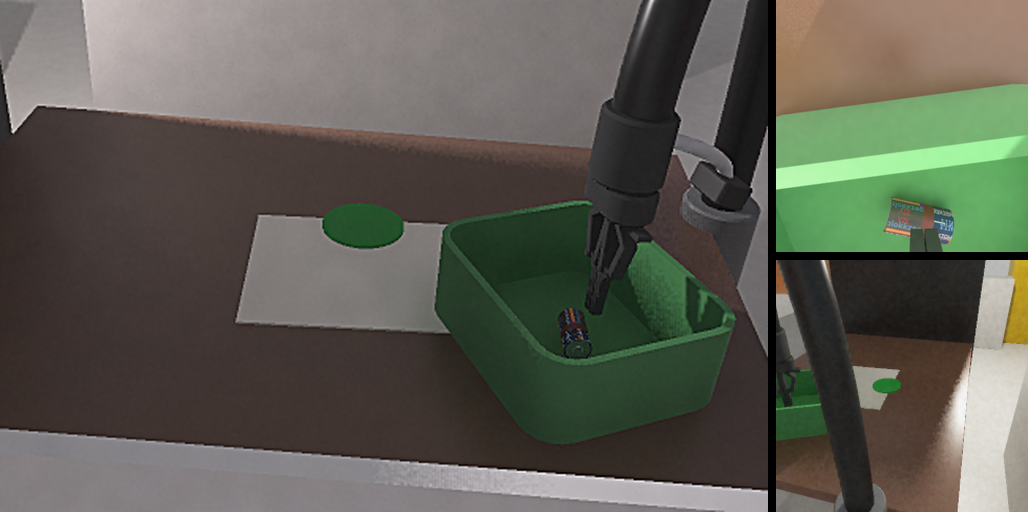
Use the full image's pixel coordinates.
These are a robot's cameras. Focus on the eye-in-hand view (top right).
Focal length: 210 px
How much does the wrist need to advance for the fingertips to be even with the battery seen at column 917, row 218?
Still 0.7 in.
